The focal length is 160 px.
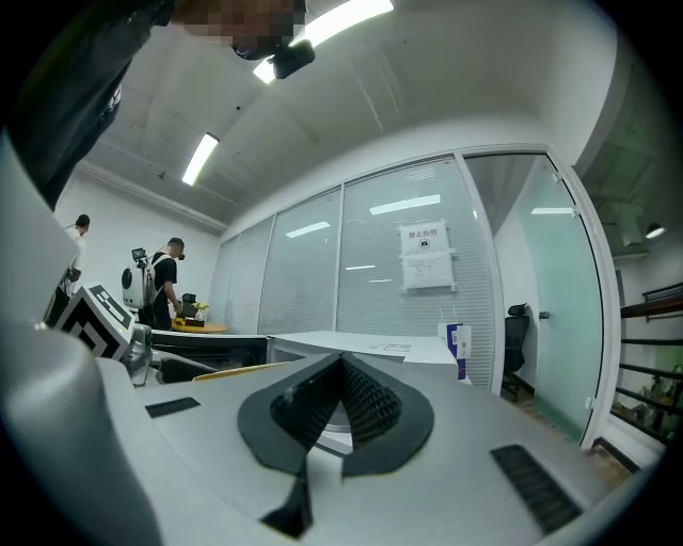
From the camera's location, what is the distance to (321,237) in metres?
1.486

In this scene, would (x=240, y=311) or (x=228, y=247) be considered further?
(x=228, y=247)

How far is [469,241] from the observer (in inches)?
33.65

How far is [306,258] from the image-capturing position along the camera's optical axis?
1.524m

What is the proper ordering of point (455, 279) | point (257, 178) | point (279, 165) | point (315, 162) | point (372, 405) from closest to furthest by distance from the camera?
1. point (372, 405)
2. point (455, 279)
3. point (315, 162)
4. point (279, 165)
5. point (257, 178)

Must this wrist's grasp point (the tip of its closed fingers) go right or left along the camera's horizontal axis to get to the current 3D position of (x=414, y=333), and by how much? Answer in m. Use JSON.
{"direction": "right", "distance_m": 0.445}

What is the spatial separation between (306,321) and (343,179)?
1420 mm

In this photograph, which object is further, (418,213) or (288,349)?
(418,213)

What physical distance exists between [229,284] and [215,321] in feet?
2.794

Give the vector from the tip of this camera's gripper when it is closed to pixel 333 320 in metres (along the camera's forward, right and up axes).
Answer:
(1.097, -0.065, -0.299)

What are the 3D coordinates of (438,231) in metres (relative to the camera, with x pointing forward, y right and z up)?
(0.964, 0.629, 0.281)

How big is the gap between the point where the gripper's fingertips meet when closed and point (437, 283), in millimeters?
990

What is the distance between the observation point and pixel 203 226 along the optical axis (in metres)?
2.895

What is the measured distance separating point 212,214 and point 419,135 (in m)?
4.088

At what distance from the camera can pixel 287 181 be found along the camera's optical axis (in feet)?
7.008

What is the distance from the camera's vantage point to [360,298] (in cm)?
114.8

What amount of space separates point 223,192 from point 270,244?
2568 millimetres

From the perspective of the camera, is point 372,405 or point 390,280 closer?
point 372,405

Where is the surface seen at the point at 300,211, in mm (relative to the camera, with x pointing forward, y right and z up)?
(1773, -492, 726)

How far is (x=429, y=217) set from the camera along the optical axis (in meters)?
1.017

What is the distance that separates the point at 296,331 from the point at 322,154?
2.194 m

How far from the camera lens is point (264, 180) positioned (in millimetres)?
2636

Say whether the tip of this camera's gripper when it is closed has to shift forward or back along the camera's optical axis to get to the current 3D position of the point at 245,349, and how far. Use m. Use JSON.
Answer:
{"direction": "forward", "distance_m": 0.217}

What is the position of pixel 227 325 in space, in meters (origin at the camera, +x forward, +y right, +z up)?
(2.136, -1.777, -0.797)

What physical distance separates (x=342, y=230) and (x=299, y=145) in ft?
6.395

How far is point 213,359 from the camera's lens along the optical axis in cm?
26.4

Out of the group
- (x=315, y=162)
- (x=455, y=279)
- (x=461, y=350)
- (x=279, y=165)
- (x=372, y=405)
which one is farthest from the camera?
(x=279, y=165)
